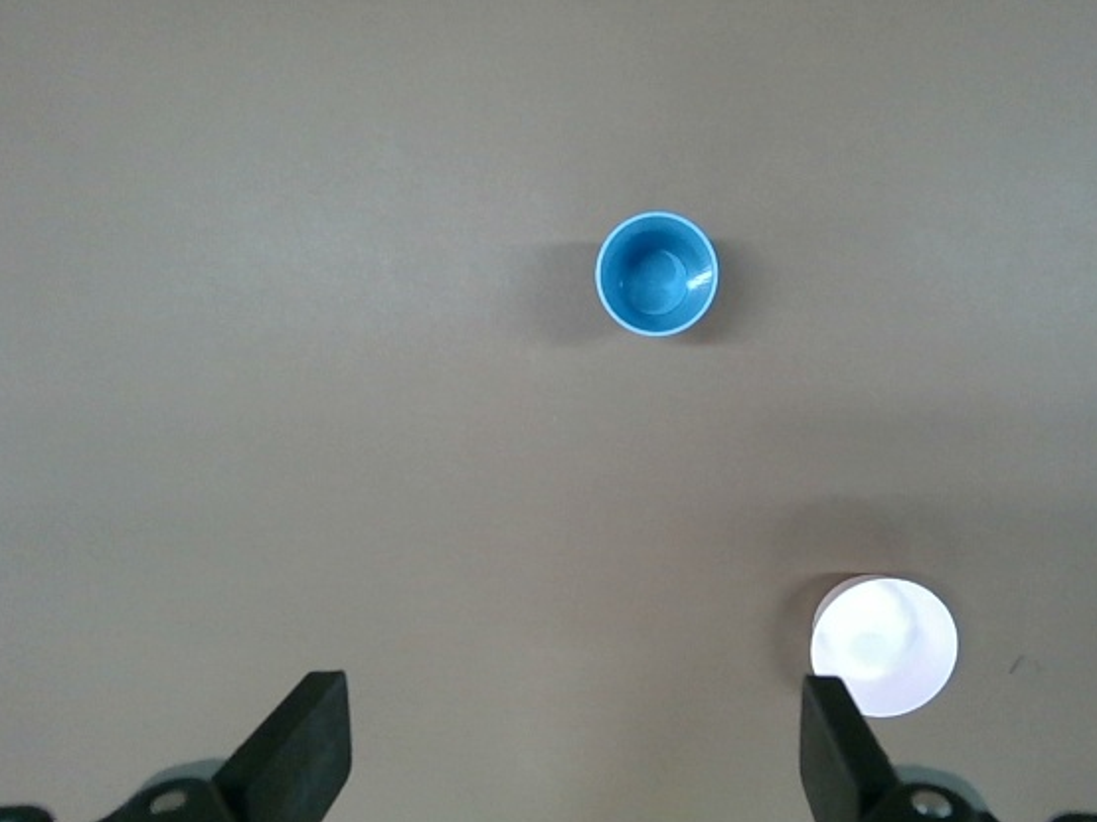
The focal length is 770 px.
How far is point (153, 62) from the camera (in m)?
0.605
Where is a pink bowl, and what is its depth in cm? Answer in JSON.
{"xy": [884, 645], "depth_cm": 65.1}
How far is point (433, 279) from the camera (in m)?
0.626
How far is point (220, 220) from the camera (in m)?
0.622
